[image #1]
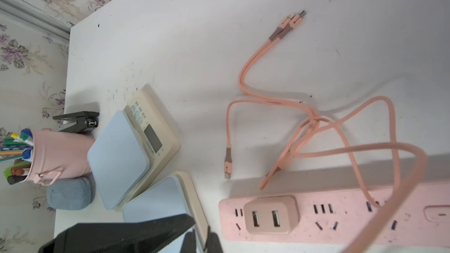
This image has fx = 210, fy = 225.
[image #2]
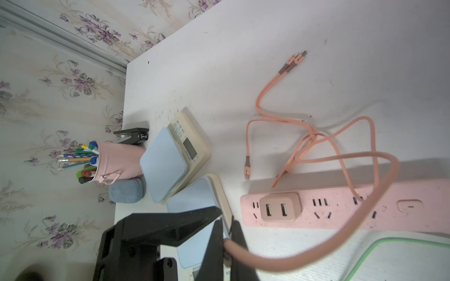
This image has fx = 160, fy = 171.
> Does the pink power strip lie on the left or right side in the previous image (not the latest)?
Right.
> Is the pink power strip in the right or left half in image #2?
Right.
